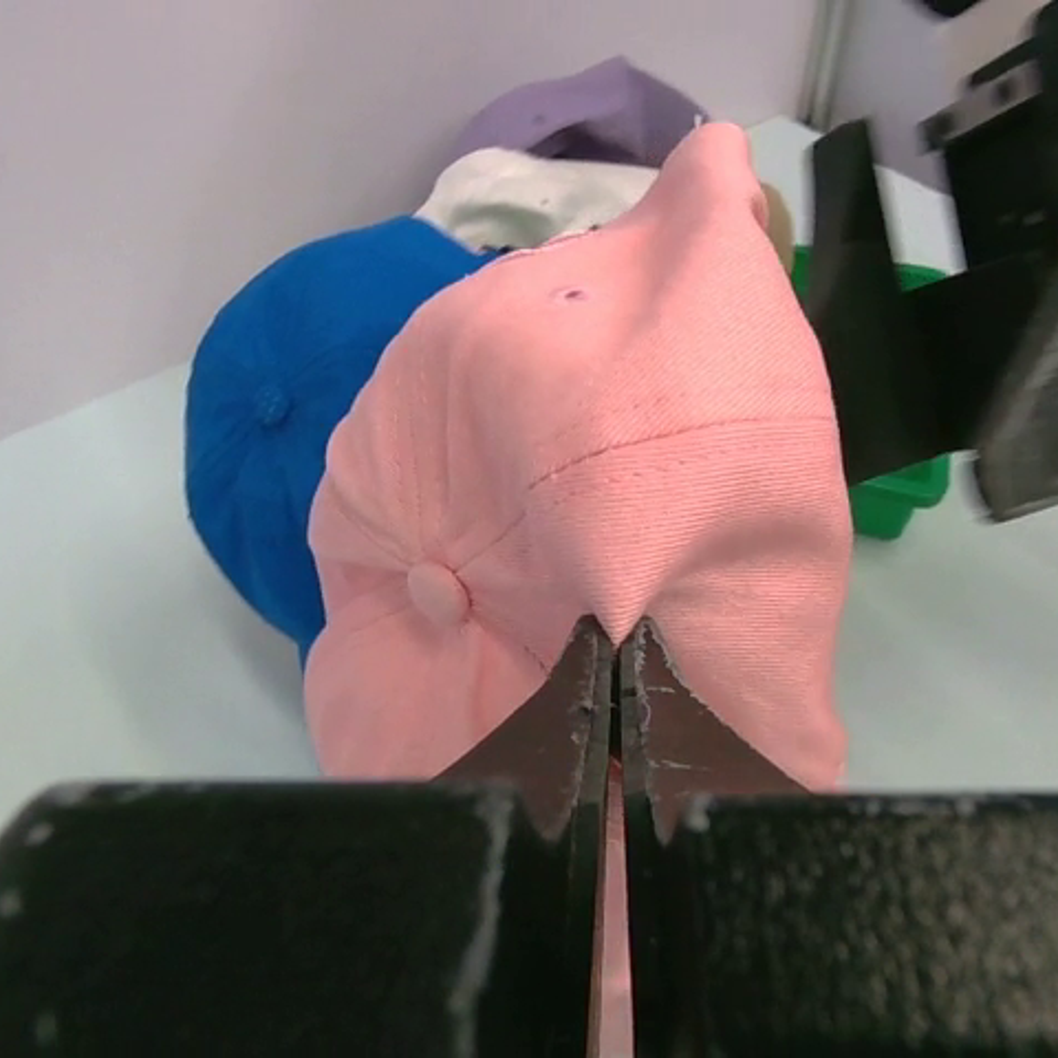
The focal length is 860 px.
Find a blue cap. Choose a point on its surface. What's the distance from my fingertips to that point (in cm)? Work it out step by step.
Where the fingertips would meet: pixel (616, 638), depth ≈ 14.9 cm
Blue cap: pixel (283, 362), depth ≈ 32.7 cm
Forward = object depth - fingertip depth = 32.7 - 14.9 = 17.8 cm
Right of the fingertips ≈ -12.9 cm
Down from the fingertips ≈ -8.4 cm
Distance = √(forward² + right² + down²) = √(17.8² + (-12.9)² + (-8.4)²) = 23.5 cm
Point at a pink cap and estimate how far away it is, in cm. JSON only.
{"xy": [591, 430], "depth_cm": 13.7}
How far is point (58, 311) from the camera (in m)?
0.574
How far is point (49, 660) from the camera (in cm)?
49.1
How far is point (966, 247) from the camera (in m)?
0.253
